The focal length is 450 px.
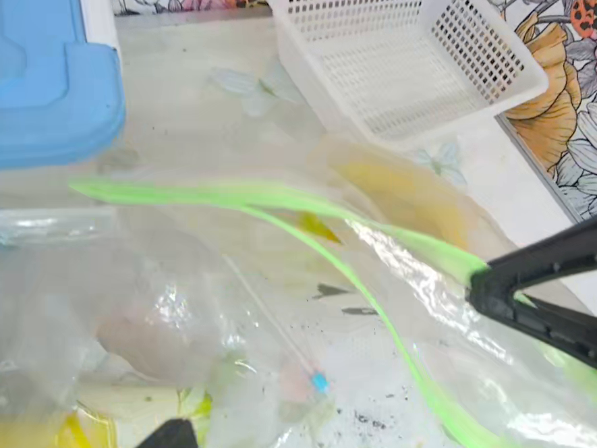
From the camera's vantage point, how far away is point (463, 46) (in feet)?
2.228

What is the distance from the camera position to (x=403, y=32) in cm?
70.6

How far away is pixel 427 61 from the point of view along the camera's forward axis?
690 mm

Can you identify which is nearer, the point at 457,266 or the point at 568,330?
the point at 568,330

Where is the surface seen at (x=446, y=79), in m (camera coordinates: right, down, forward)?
(0.236, -0.219, 0.684)

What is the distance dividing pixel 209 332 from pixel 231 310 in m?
0.025

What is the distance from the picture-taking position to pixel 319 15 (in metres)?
0.605

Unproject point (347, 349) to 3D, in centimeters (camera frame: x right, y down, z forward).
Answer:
(5.1, 11.4, 45.6)

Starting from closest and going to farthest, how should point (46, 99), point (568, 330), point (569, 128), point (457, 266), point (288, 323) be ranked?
point (568, 330) → point (457, 266) → point (46, 99) → point (288, 323) → point (569, 128)

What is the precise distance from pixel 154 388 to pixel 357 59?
1.599 ft

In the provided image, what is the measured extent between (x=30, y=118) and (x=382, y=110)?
1.381ft

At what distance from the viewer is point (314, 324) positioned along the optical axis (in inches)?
18.17

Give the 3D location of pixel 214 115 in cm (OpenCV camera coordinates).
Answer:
(-8.8, -11.9, 55.7)

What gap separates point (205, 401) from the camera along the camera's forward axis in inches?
13.52

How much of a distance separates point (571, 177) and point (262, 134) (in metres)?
0.507

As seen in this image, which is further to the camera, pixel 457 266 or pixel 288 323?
pixel 288 323

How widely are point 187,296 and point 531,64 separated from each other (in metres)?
0.534

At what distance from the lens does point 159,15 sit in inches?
24.71

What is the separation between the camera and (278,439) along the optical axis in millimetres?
410

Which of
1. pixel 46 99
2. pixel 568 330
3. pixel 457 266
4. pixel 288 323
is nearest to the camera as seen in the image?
pixel 568 330

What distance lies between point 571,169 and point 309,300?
1.667ft

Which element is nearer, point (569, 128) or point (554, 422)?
point (554, 422)

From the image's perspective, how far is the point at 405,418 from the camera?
1.425 feet
